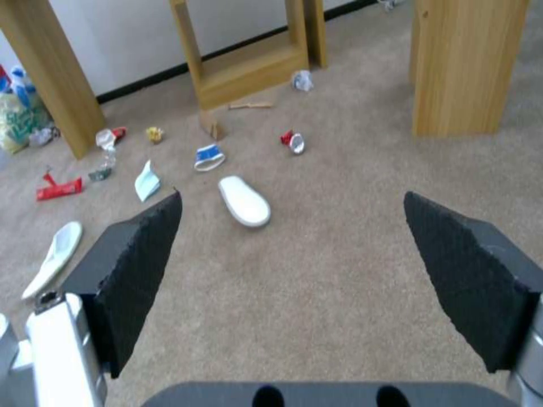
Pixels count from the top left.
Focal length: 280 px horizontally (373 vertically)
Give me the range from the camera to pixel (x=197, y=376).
583 mm
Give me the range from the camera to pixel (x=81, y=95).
1529 mm
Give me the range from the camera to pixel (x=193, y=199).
972 mm
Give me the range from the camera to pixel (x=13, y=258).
1009 mm
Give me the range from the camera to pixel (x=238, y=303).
671 mm
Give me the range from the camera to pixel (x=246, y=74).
1359 mm
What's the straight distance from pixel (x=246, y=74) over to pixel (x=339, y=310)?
1040 mm
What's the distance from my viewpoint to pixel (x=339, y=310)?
604 mm
